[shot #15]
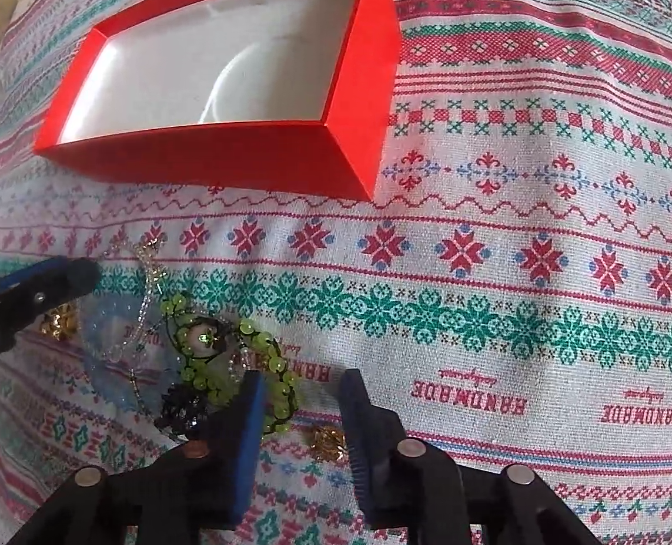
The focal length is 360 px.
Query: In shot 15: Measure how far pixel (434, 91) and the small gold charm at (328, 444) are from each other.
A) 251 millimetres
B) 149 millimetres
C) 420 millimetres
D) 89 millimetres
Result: B) 149 millimetres
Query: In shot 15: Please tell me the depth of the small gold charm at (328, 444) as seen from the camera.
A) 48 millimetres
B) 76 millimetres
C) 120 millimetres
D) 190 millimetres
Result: C) 120 millimetres
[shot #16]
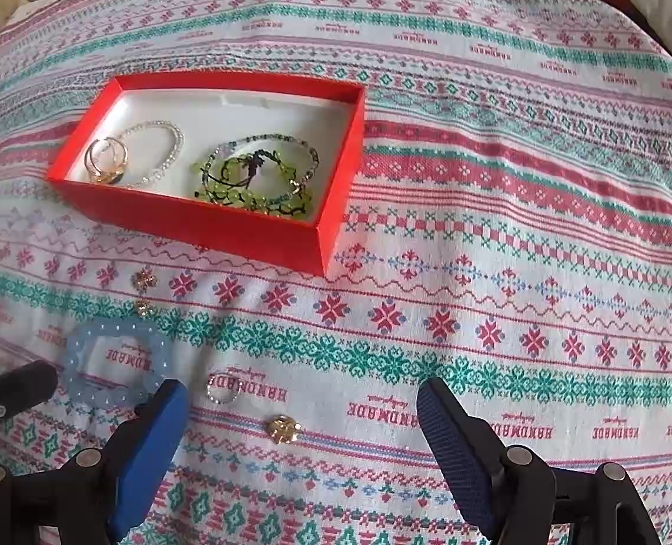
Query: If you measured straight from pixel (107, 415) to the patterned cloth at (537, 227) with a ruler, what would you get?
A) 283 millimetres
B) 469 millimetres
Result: A) 283 millimetres
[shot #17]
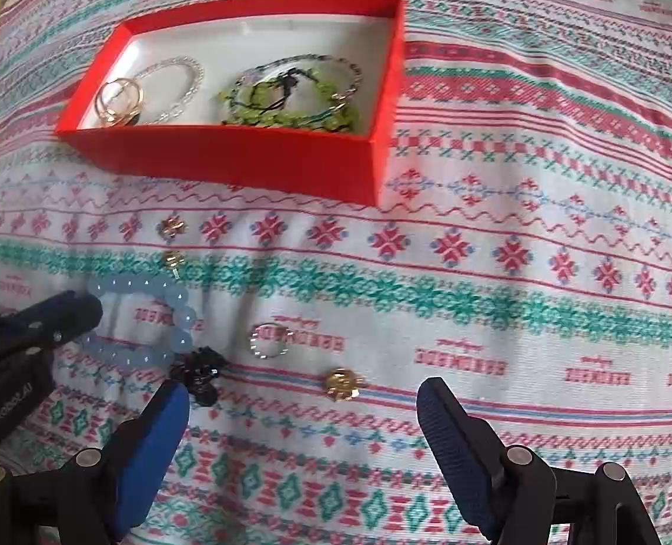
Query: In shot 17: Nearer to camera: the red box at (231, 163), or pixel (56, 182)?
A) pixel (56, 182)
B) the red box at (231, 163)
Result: B) the red box at (231, 163)
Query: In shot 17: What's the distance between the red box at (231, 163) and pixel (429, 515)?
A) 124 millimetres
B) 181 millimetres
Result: B) 181 millimetres
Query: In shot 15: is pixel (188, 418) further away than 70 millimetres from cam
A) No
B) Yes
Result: B) Yes
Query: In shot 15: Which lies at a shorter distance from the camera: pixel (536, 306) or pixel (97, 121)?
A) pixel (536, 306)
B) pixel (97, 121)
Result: A) pixel (536, 306)
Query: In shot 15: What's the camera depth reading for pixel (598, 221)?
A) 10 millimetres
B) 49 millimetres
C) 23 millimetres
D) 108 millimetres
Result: D) 108 millimetres
